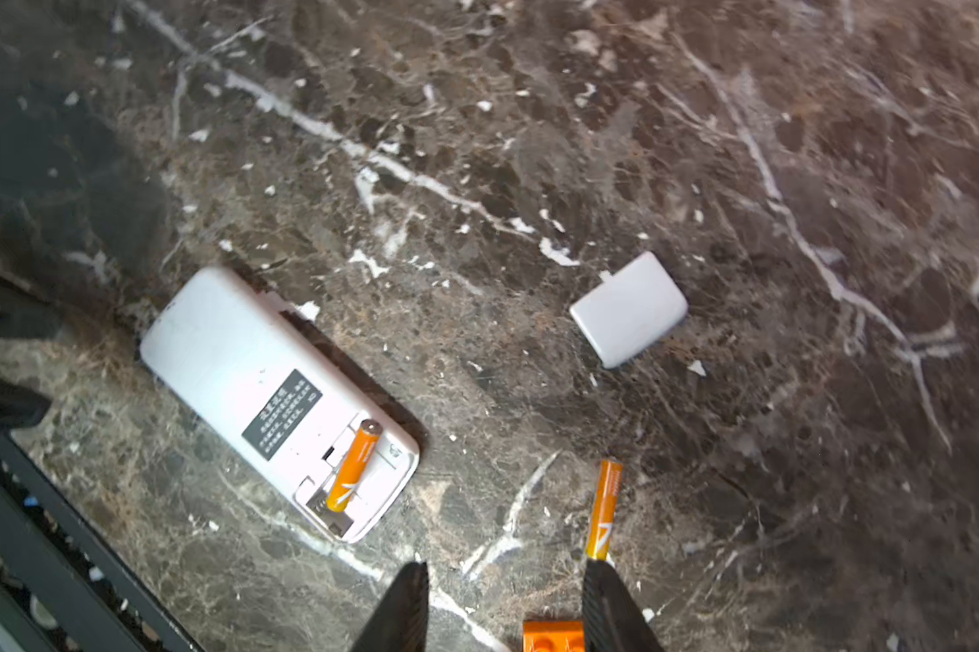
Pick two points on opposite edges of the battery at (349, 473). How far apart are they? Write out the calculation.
Actual size ≈ 4.4 cm
Opposite edges: (332, 511), (375, 420)
Size in the image = sqrt((375 - 332)^2 + (511 - 420)^2) = 101 px
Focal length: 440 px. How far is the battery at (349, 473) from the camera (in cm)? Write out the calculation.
Depth = focal length * actual size / size in the image = 440 * 4.4 / 101 = 19.2 cm
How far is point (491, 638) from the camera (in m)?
0.210
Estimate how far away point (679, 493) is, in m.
0.213
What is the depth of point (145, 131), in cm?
22.6
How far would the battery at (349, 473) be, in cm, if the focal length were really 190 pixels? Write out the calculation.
Depth = focal length * actual size / size in the image = 190 * 4.4 / 101 = 8.3 cm
